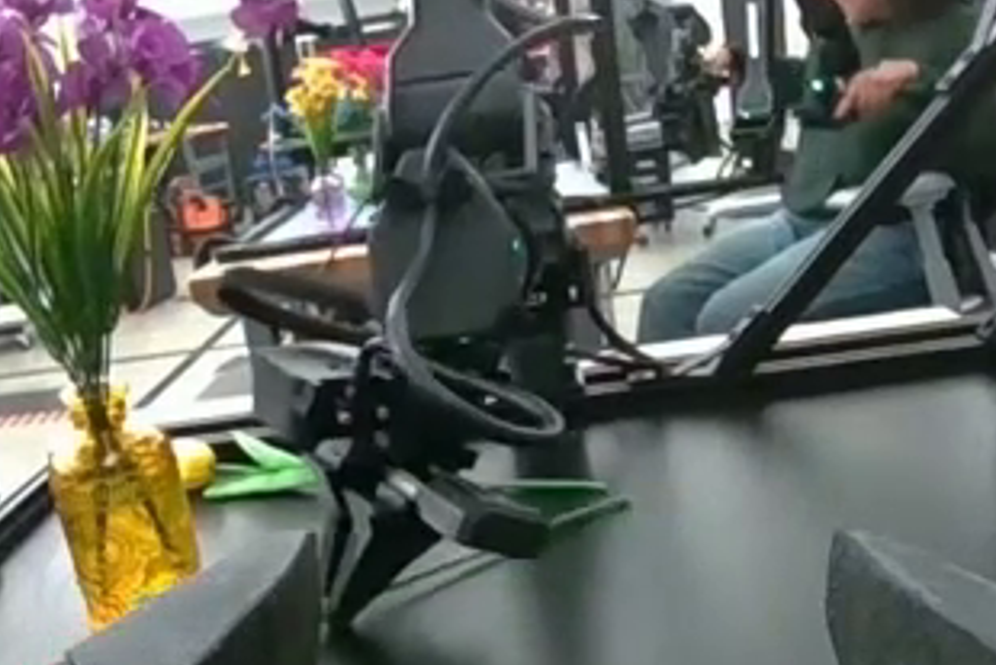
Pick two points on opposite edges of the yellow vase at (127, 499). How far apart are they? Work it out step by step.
Real size ≈ 5.9 cm
Edges: (62, 519), (182, 484)
Size in pixels = √((182 − 62)² + (519 − 484)²) = 125 px
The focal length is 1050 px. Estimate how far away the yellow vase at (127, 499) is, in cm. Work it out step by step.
Distance from the camera = focal length × real size / size in pixels = 1050 × 5.9 / 125 = 49.6 cm
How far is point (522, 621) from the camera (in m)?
0.50
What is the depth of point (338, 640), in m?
0.50
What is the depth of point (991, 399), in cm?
68.2
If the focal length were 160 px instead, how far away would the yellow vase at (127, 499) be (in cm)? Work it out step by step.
Distance from the camera = focal length × real size / size in pixels = 160 × 5.9 / 125 = 7.6 cm
